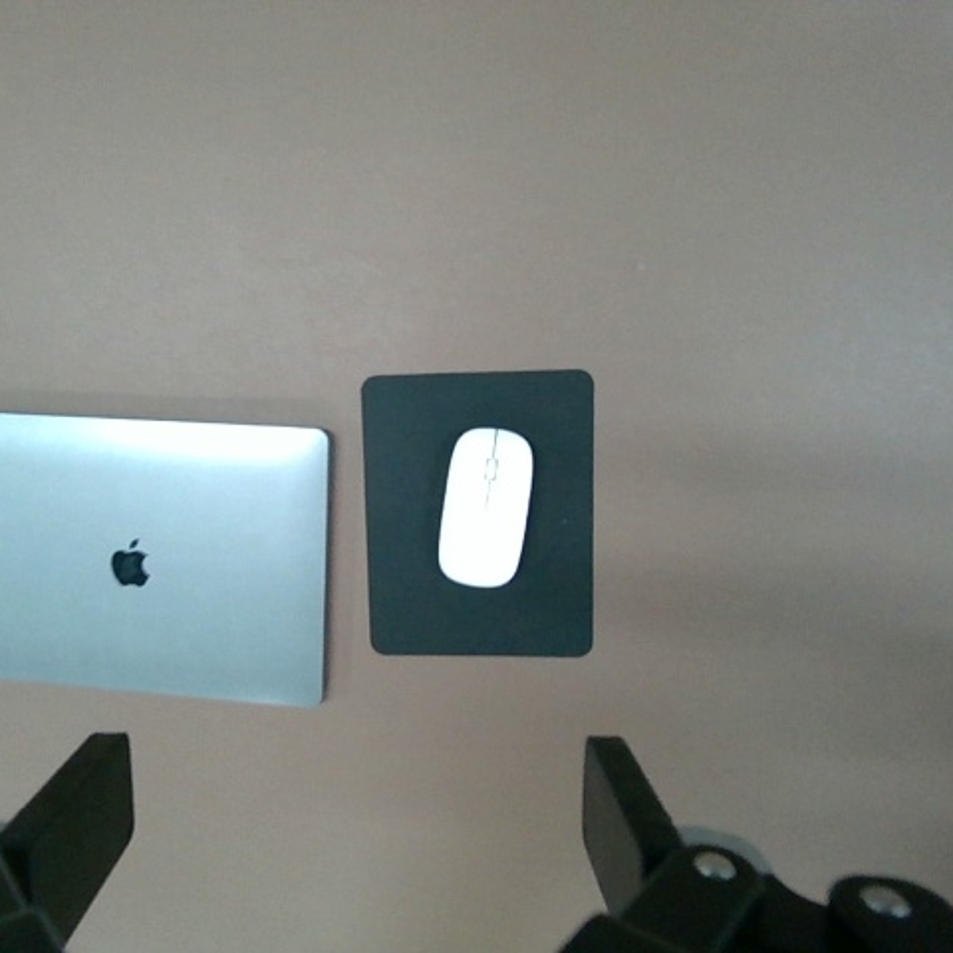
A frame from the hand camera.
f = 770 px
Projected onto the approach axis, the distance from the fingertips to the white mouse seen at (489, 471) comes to 0.37 metres.
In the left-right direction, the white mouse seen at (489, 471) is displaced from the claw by 0.07 metres right.
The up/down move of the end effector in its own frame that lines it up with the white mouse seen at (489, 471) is 0.04 metres up.
